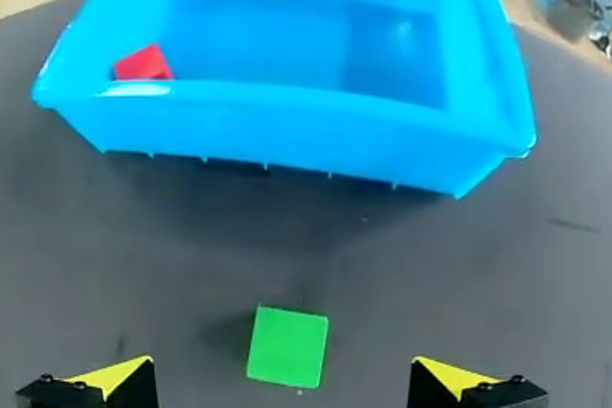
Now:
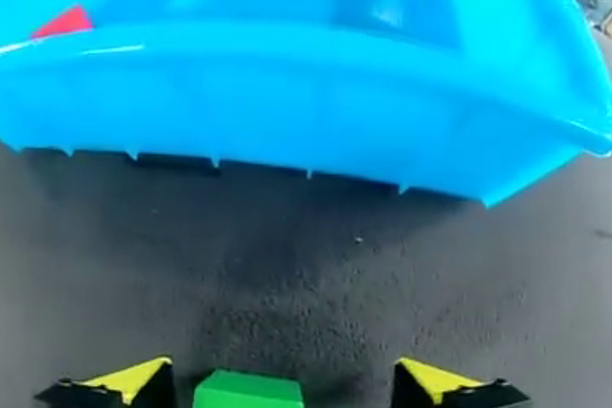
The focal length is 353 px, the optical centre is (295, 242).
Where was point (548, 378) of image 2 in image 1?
[513, 332]
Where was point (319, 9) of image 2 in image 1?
[336, 51]
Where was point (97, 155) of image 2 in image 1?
[173, 158]
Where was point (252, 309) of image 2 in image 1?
[290, 268]
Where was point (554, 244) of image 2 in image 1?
[515, 229]
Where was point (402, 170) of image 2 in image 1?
[393, 173]
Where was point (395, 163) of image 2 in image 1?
[387, 168]
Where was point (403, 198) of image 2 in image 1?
[395, 192]
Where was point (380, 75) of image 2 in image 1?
[370, 118]
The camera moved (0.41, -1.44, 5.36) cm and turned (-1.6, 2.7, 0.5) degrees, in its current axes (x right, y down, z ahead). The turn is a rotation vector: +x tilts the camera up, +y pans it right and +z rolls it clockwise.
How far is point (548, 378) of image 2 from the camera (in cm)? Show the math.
Same point in image 1: (513, 332)
Lens distortion: too large to triangulate
Estimated depth ≈ 11.0 cm
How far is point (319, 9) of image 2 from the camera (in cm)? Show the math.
Same point in image 1: (336, 51)
Lens distortion: too large to triangulate
Estimated depth ≈ 14.3 cm
